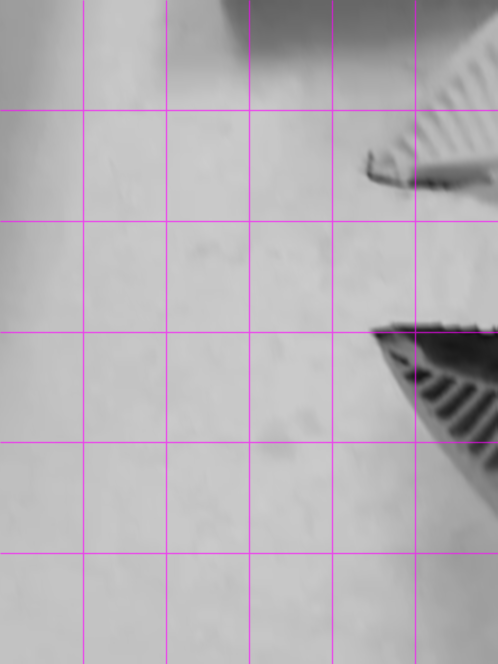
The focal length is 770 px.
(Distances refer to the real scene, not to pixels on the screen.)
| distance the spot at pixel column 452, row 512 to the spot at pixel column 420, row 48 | 4.8 inches |
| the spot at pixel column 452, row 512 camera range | 7.3 inches |
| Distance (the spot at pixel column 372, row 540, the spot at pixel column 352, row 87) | 4.9 inches |
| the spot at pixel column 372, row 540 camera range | 7.7 inches |
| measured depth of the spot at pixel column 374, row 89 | 8.5 inches |
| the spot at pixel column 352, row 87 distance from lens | 8.6 inches |
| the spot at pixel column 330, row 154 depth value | 8.6 inches |
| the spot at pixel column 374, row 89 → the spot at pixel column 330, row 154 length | 0.9 inches |
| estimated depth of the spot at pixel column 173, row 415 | 9.4 inches |
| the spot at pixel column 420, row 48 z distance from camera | 8.2 inches |
